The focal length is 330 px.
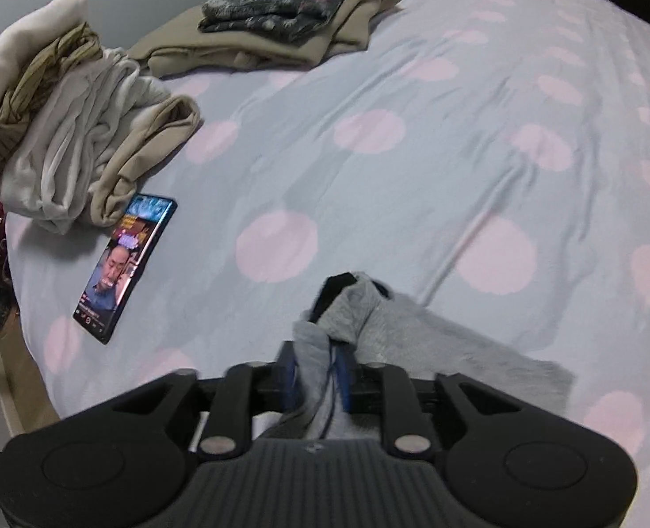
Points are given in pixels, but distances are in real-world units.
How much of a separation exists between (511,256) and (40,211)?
45.9cm

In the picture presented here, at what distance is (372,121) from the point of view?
1.005ft

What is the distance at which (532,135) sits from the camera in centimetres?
26.7

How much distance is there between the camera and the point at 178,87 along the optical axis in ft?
1.47

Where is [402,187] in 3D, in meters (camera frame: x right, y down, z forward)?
(0.063, -0.062, 0.262)

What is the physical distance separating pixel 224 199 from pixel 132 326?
143 mm

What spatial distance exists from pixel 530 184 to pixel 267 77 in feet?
1.13

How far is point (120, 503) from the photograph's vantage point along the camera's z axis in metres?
0.03

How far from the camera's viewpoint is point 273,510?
0.04m

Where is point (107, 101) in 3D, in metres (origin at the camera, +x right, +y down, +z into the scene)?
(-0.261, -0.199, 0.301)

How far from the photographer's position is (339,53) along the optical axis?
15.24 inches

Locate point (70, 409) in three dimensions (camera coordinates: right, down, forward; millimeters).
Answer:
(-243, 138, 224)

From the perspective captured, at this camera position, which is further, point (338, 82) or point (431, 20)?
point (431, 20)

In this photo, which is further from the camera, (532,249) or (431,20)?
(431,20)

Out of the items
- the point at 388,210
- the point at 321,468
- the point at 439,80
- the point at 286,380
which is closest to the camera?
the point at 321,468

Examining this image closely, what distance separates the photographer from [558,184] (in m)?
0.24

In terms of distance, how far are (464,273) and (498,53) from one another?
36.2cm

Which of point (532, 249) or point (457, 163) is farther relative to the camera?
point (457, 163)

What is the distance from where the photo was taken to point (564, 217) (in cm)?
22.1

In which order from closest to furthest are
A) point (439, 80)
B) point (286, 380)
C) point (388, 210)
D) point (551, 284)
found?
point (286, 380) < point (551, 284) < point (388, 210) < point (439, 80)

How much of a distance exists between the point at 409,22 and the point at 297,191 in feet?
1.31

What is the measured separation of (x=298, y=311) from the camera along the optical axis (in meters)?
0.23

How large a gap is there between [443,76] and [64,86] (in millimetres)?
430
